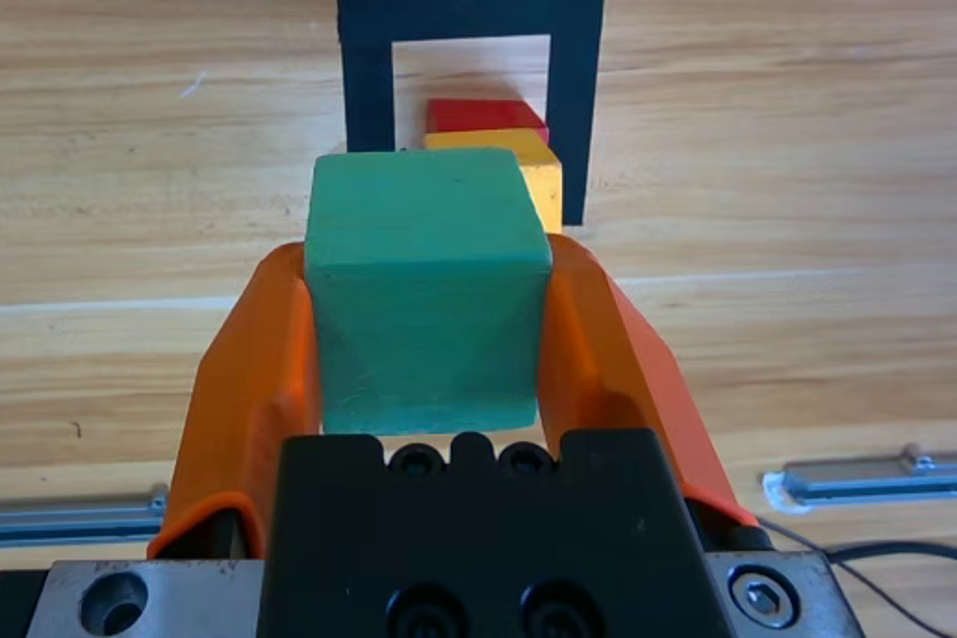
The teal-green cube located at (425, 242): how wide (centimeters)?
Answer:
3.9cm
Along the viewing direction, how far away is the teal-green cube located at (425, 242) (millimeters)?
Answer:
124mm
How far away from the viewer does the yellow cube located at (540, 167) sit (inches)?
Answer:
8.7in
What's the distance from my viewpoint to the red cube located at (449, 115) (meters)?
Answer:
0.277m
